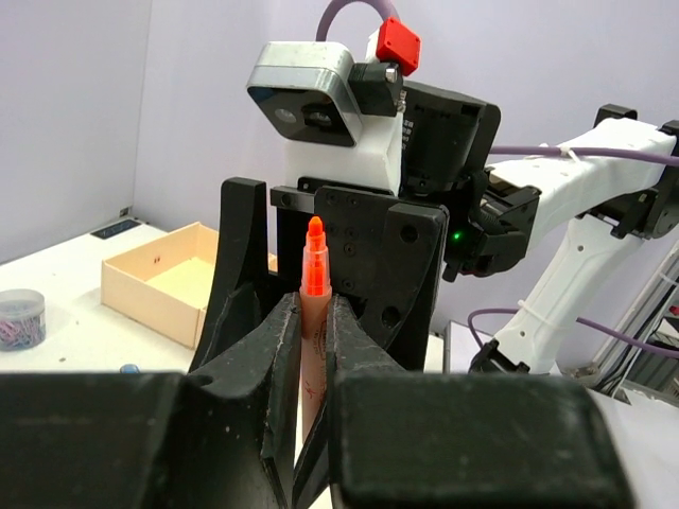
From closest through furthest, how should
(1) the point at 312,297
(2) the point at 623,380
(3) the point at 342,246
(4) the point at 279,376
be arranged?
1. (4) the point at 279,376
2. (1) the point at 312,297
3. (3) the point at 342,246
4. (2) the point at 623,380

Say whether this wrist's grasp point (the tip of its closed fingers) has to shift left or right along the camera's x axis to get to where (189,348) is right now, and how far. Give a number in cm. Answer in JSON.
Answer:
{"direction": "left", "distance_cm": 19.5}

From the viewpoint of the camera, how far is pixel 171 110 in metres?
0.84

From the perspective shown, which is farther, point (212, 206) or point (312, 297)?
point (212, 206)

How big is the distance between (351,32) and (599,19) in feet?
1.24

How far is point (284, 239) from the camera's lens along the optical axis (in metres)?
0.22

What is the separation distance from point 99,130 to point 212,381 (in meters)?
0.85

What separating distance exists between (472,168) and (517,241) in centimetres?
6.4

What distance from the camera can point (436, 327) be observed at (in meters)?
0.86

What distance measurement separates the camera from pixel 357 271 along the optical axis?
19.1cm

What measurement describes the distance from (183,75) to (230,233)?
2.432 feet

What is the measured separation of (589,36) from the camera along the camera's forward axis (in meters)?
0.62

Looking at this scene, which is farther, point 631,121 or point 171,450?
point 631,121

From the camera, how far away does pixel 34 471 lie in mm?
30

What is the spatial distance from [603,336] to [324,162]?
809 mm

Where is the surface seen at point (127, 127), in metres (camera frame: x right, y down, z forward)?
(-0.413, -0.265, 0.838)

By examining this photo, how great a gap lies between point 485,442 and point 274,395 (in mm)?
45

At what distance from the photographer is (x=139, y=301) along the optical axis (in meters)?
0.59

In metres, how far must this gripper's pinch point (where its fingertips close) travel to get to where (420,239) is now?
0.05

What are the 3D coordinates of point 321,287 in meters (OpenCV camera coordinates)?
(-0.003, 0.010, 0.135)

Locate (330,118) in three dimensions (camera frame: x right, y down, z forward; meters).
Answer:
(0.000, -0.058, 0.171)

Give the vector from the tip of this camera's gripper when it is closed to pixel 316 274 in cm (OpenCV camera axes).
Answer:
(0.1, -1.2, -1.4)

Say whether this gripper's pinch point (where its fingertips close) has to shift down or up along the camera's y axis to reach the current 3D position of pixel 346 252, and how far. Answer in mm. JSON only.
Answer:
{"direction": "up", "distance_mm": 19}

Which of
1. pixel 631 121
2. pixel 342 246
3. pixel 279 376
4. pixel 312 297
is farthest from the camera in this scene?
pixel 631 121

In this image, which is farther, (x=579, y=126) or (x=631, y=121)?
(x=579, y=126)

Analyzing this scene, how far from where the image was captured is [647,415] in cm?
75.9

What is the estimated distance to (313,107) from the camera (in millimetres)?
168
